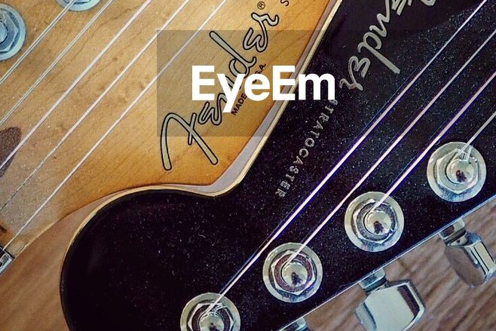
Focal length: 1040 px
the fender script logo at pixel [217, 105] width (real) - 1.7 cm.
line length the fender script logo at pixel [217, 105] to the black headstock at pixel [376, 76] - 4.3 cm.
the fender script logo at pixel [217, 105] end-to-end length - 4.9 cm.
